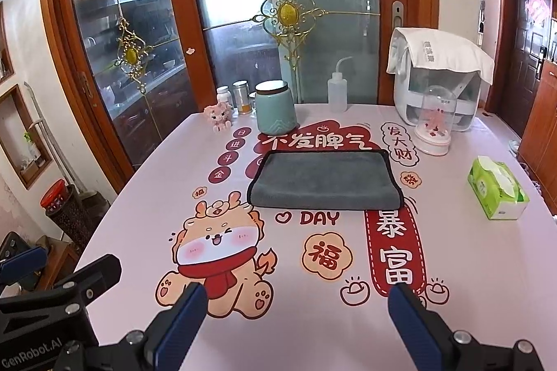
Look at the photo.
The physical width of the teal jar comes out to 10.6 cm.
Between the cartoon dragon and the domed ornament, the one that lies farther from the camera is the domed ornament.
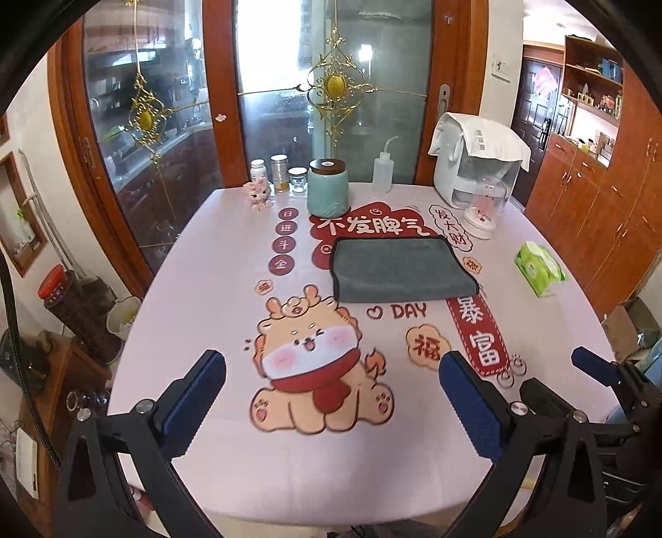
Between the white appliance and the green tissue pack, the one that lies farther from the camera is the white appliance.
